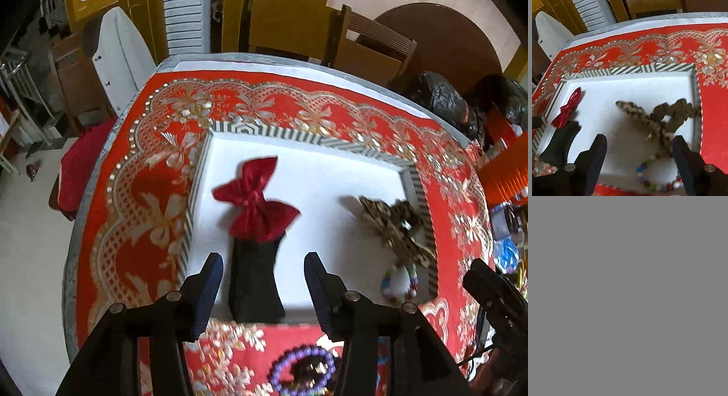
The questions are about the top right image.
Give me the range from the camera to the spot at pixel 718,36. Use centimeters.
34.0

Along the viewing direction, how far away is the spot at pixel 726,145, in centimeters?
19.5

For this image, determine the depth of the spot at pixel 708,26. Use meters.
0.379

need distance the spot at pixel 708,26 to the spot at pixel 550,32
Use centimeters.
85.8

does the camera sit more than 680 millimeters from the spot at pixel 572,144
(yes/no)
No

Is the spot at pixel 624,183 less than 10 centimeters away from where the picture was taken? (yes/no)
No

